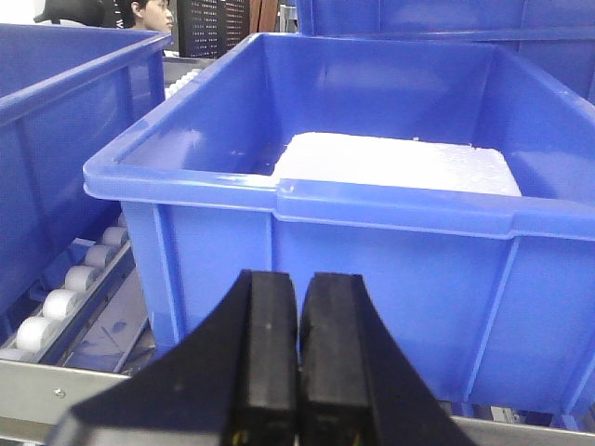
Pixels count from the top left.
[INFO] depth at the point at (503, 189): 0.44m
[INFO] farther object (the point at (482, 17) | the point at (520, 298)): The point at (482, 17)
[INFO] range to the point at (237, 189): 0.24m
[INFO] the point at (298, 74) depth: 0.67m
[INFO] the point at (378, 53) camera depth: 0.64m
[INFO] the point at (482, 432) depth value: 0.28m
